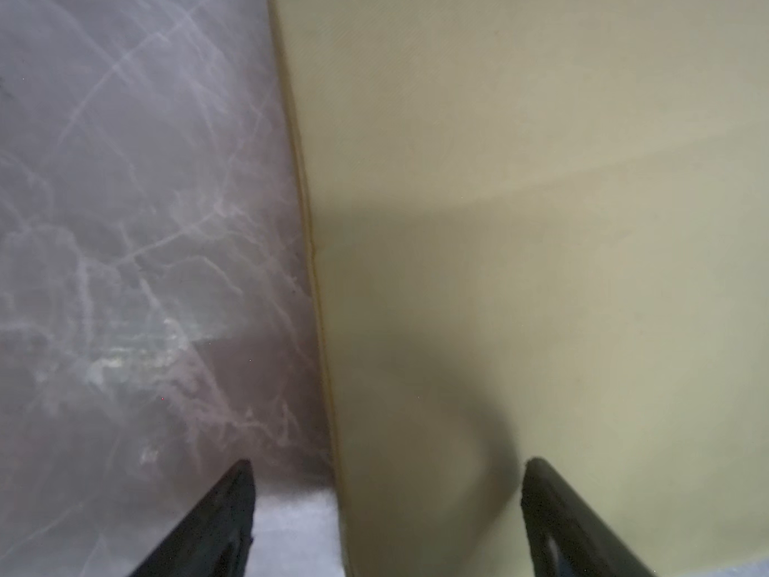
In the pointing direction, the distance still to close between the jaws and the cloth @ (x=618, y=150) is 41 mm.
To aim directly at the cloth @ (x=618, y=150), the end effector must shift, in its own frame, up.
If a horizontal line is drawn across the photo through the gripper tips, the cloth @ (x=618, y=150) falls above it.
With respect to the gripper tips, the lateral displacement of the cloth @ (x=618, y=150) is 62 mm right.
